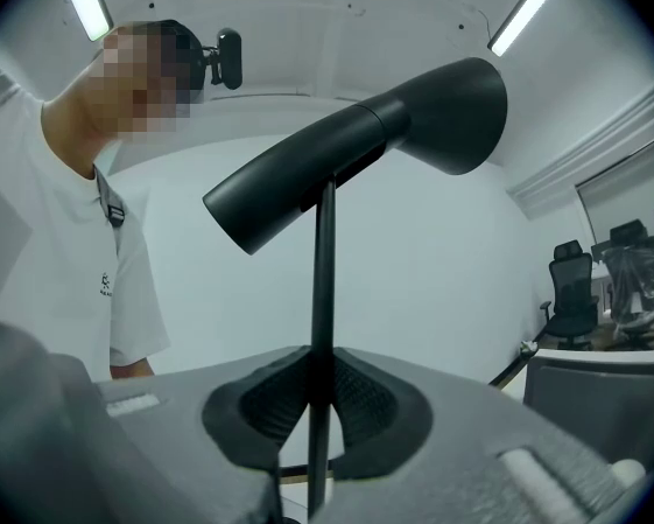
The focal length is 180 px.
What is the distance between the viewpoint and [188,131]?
3.898 feet

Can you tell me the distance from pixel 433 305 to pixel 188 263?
5.552 ft

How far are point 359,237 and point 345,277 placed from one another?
0.943 ft

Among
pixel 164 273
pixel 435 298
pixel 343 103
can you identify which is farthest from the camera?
pixel 343 103

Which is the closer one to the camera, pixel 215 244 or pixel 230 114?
pixel 215 244

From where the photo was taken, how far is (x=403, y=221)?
4.166 ft

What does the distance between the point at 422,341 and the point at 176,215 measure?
75.84 inches

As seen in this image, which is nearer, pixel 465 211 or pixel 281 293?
pixel 281 293

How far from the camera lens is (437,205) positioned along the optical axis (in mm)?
1398

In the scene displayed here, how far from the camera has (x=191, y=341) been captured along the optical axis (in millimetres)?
817

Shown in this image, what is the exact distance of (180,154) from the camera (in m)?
1.039

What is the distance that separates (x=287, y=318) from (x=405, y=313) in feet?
2.537

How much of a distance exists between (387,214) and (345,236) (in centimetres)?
39.0

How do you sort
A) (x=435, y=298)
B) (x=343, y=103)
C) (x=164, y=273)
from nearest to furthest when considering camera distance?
(x=164, y=273), (x=435, y=298), (x=343, y=103)

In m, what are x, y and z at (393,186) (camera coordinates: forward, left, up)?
(1.330, -0.544, 0.613)

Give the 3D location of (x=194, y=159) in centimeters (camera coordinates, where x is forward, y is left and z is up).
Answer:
(105.3, 103.2, 81.3)

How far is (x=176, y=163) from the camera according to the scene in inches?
39.93

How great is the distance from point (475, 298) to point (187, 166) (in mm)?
2633

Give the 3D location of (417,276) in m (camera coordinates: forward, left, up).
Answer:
(1.200, -0.656, -0.100)

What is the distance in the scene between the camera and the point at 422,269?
1.221m

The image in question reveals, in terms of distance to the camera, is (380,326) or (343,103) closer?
(380,326)

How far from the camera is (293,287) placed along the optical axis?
1.011 meters

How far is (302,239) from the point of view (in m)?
1.082
